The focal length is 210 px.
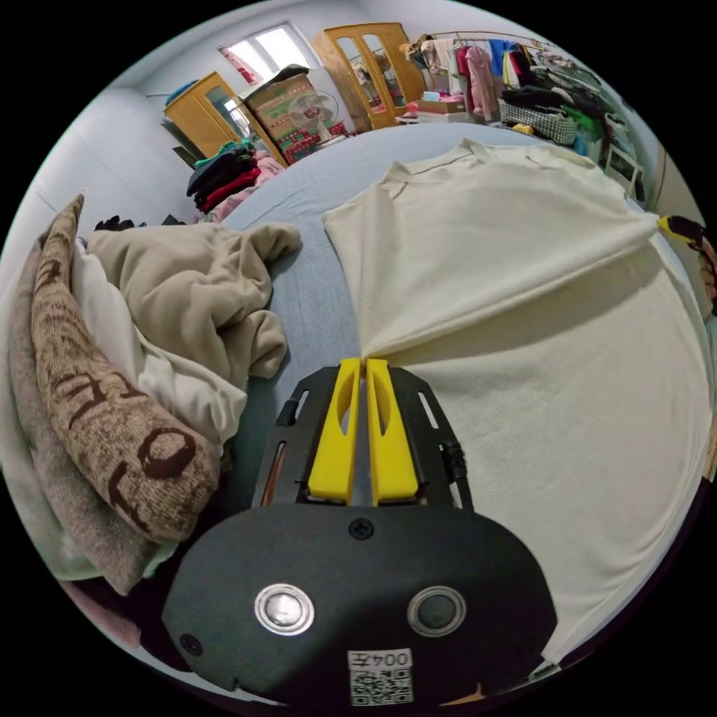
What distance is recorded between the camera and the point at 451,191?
0.233 m

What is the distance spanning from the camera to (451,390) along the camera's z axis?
16.3 cm

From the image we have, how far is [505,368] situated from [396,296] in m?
0.120

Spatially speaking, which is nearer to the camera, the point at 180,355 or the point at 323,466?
the point at 323,466

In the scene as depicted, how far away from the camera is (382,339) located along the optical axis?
0.193 metres

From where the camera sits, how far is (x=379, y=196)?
25.3 cm

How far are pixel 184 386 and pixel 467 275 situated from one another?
0.884 ft

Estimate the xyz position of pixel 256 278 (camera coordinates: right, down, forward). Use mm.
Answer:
(-154, -129, 275)

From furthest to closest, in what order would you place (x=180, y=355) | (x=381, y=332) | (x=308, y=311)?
1. (x=308, y=311)
2. (x=381, y=332)
3. (x=180, y=355)

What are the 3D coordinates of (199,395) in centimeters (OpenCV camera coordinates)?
(-11.8, 2.2, 12.7)

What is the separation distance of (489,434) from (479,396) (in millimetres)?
32

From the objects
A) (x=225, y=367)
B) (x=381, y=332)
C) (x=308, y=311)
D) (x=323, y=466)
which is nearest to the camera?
(x=323, y=466)

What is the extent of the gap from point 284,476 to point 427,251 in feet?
0.798

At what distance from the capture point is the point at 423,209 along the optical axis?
0.774ft

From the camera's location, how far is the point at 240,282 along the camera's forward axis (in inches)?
10.97

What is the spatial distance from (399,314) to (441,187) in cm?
24.3

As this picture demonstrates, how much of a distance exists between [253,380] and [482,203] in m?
0.386

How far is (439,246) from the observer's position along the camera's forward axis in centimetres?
20.8

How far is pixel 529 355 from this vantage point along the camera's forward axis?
0.149 meters

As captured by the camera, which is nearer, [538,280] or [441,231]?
[538,280]

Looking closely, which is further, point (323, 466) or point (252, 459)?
point (252, 459)

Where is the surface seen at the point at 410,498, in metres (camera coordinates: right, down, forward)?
(0.017, 0.044, 0.061)

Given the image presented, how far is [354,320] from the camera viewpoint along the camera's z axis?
22.2cm
